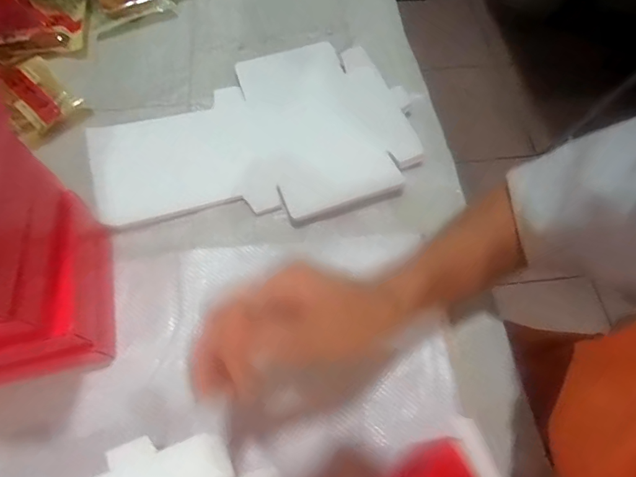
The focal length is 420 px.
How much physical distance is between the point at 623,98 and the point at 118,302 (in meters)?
1.03

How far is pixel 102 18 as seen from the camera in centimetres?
57.0

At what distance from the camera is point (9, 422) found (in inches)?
13.71

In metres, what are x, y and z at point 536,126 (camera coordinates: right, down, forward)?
(0.802, -0.410, 1.525)

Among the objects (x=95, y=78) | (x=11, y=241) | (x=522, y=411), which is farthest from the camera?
(x=95, y=78)

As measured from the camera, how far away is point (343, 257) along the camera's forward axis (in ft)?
1.38

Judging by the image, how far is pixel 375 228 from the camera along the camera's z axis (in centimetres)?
42.5

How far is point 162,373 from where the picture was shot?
1.200 ft

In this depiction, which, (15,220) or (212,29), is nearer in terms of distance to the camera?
(15,220)

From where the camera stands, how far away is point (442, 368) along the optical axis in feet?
1.21

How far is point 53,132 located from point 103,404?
1.053 feet

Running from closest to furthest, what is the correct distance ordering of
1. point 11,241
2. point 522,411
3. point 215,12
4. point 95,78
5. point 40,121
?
point 11,241, point 522,411, point 40,121, point 95,78, point 215,12

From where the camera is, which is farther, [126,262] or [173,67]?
[173,67]

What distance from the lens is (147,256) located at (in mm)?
407

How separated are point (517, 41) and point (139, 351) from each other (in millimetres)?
1766

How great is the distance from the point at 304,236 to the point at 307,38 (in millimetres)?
306

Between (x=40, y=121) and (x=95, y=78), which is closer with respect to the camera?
(x=40, y=121)

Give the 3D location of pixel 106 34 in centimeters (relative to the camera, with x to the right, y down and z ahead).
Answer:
(-28.4, -27.5, 56.0)

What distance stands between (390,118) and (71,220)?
356 millimetres

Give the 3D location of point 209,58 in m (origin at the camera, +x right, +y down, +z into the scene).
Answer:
(-0.140, -0.233, 0.537)

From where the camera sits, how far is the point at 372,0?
574mm

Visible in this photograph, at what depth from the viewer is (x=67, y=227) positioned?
35.2cm

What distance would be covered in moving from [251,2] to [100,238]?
413mm
